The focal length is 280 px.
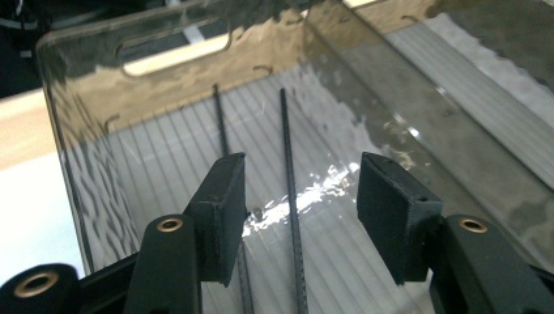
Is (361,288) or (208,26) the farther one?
(208,26)

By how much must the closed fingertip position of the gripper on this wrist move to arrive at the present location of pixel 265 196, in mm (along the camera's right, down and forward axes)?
(-17, 21, 86)

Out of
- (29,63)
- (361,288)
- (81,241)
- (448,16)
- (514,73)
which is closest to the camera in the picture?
(81,241)

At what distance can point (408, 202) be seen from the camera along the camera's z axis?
2.83 inches

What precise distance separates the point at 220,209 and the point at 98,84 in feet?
0.597

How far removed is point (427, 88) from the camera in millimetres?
164

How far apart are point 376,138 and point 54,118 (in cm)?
17.1

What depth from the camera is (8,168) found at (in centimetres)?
20.3

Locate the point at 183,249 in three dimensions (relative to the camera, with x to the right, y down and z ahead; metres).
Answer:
(-0.020, 0.020, 0.061)

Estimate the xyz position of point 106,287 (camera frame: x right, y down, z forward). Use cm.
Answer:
(-3.8, 2.9, 6.3)

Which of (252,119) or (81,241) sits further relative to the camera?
(252,119)

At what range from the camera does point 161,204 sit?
7.59 inches

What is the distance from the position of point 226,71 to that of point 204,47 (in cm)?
2.9

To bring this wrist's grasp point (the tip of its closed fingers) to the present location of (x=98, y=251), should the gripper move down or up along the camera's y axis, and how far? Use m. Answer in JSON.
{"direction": "down", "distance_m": 0.031}

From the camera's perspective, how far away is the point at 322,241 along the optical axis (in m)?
0.186

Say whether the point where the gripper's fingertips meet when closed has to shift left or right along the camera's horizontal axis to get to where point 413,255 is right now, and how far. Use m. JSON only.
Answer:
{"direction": "right", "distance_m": 0.027}

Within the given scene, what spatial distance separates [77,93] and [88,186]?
3.57 inches

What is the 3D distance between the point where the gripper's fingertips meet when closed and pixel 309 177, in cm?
9.6

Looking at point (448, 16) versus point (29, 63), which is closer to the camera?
point (448, 16)

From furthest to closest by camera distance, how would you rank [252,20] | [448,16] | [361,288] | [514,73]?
[448,16]
[514,73]
[252,20]
[361,288]

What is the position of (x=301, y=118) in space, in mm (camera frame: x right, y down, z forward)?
(20, -32, 235)

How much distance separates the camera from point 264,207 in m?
0.196

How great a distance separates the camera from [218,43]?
224 mm

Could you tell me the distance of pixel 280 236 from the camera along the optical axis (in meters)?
0.186

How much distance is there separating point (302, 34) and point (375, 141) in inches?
3.63

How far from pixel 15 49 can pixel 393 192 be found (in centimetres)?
132.7

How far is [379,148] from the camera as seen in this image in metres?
0.171
